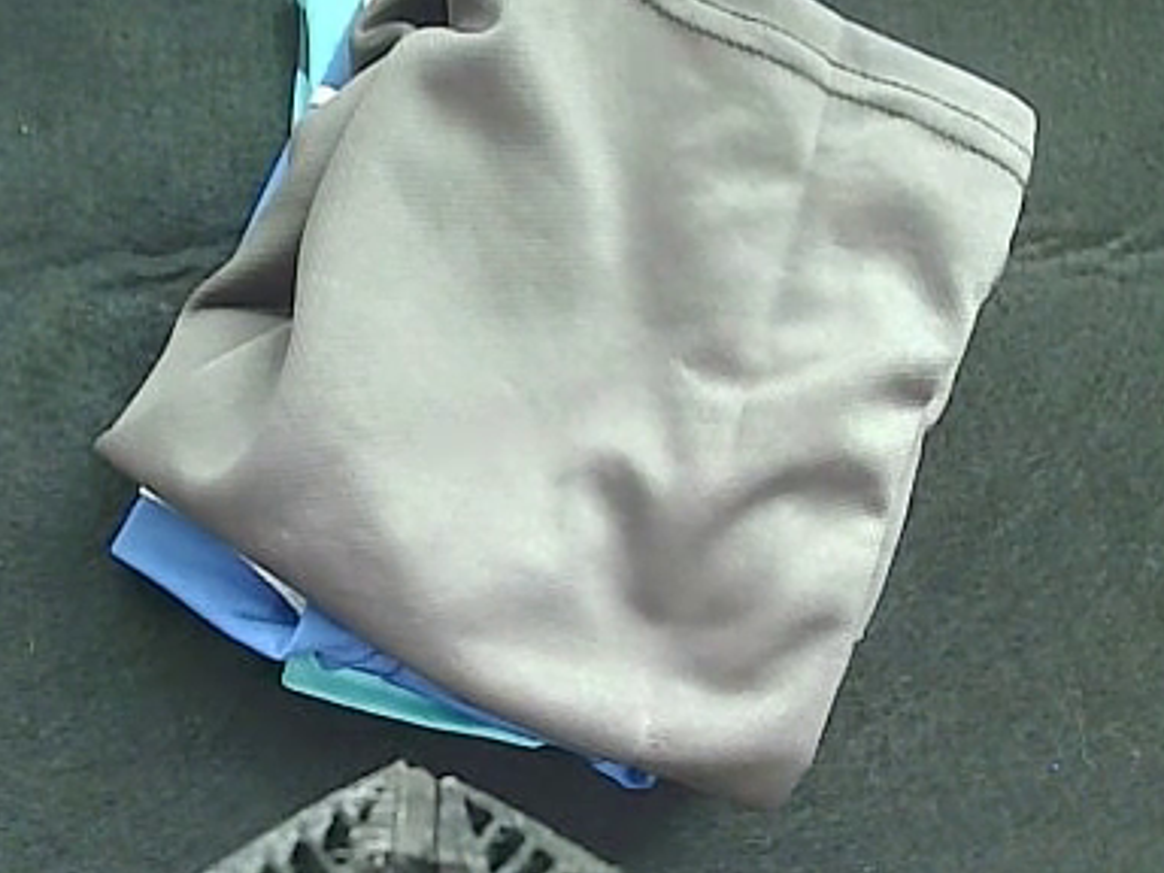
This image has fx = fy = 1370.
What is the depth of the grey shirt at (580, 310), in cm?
29.7
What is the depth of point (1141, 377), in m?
0.413
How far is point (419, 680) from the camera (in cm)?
30.5
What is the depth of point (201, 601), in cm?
29.6
